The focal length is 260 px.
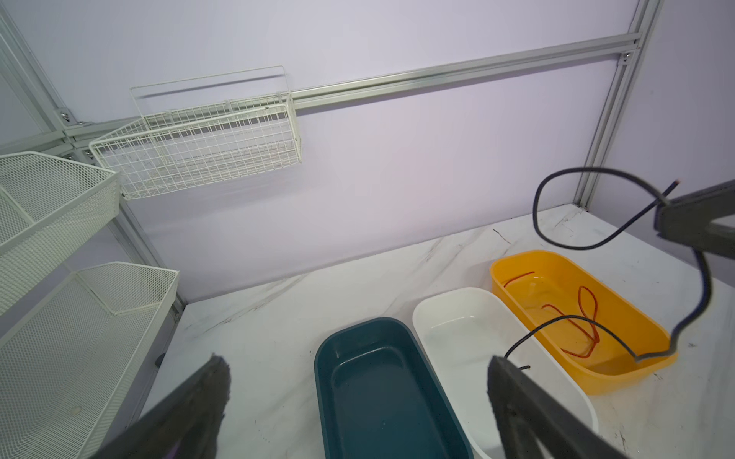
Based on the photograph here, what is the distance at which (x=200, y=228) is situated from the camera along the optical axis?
60.0 centimetres

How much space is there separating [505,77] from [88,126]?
2.721 feet

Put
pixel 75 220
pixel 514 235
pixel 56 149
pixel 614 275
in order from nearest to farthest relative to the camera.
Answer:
1. pixel 75 220
2. pixel 56 149
3. pixel 614 275
4. pixel 514 235

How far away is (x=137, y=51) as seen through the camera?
0.429 metres

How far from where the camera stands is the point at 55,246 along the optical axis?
275mm

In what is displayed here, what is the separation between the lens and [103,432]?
267 millimetres

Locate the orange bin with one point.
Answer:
(620,373)

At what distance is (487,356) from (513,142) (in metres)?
0.503

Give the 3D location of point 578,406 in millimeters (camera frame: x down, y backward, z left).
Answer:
(212, -325, -275)

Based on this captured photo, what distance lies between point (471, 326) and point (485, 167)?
1.303ft

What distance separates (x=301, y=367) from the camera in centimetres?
47.1

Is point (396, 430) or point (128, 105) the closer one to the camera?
point (396, 430)

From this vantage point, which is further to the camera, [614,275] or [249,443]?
[614,275]

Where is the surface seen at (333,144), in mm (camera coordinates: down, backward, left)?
(-168, -573, 61)

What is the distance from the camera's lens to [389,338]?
0.464 m

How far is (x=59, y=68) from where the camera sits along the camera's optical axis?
1.380ft

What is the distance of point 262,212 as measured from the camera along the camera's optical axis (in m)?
0.613

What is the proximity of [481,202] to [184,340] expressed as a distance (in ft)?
2.622
